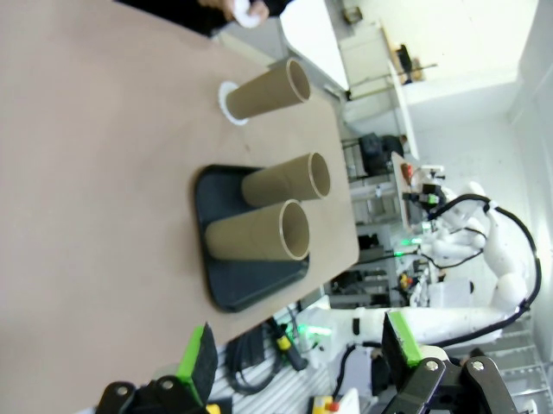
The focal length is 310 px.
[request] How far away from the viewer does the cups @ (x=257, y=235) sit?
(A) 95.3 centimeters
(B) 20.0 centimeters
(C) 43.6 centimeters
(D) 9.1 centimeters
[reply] (C) 43.6 centimeters
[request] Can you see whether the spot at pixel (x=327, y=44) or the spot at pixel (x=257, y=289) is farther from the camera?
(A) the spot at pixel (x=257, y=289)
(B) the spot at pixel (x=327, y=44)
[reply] (B) the spot at pixel (x=327, y=44)
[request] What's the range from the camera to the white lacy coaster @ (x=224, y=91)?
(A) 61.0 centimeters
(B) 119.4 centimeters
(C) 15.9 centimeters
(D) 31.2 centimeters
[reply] (A) 61.0 centimeters
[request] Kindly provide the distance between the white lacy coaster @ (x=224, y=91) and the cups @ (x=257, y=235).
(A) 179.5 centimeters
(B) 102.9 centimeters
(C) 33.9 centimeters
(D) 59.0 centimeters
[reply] (C) 33.9 centimeters
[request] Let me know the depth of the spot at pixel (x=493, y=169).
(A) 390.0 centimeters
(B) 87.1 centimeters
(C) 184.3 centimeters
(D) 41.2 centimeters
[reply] (A) 390.0 centimeters
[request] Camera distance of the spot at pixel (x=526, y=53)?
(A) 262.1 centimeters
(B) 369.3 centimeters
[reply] (A) 262.1 centimeters
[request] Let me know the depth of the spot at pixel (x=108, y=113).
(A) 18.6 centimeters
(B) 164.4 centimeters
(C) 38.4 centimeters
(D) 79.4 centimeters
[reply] (C) 38.4 centimeters
